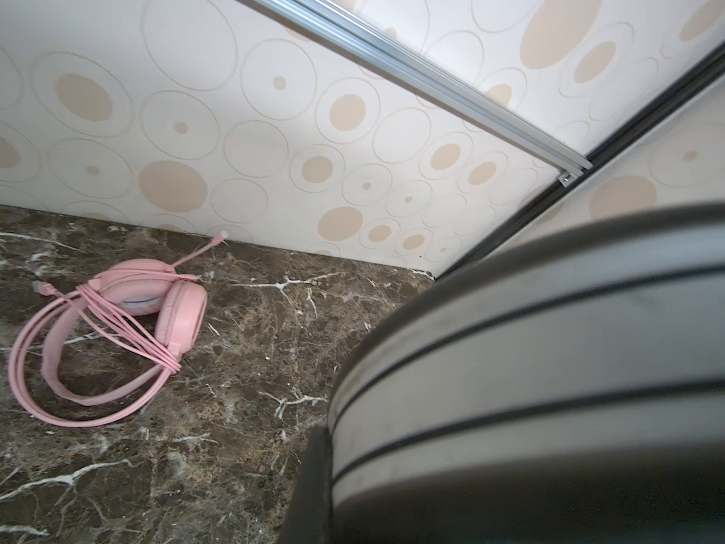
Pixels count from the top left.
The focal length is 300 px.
Prompt: For this image, is the headband less than 0.7 m away from the camera? Don't guess: give missing if it isn't shown.
Response: Yes

